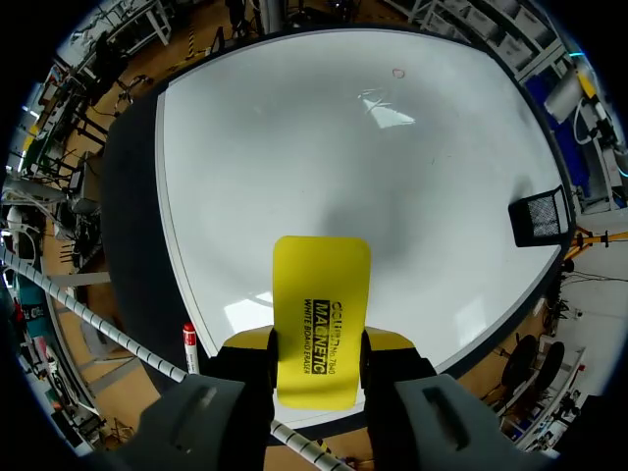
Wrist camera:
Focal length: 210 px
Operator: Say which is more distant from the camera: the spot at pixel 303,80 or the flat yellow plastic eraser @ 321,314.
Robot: The spot at pixel 303,80
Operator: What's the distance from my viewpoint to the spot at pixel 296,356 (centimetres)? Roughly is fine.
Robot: 9 centimetres
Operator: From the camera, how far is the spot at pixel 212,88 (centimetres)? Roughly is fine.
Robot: 22 centimetres
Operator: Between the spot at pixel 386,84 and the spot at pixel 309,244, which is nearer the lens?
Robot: The spot at pixel 309,244
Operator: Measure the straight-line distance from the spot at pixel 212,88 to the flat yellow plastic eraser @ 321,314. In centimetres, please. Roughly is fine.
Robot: 33 centimetres
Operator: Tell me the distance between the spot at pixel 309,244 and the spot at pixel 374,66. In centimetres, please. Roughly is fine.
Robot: 32 centimetres
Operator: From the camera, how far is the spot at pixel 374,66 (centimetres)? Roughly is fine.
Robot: 23 centimetres
